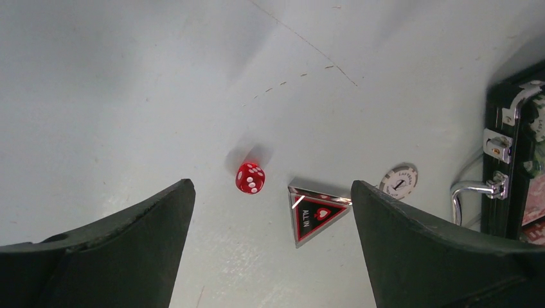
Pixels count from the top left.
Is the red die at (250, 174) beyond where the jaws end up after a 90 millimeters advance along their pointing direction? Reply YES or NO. NO
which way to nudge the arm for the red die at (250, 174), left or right left
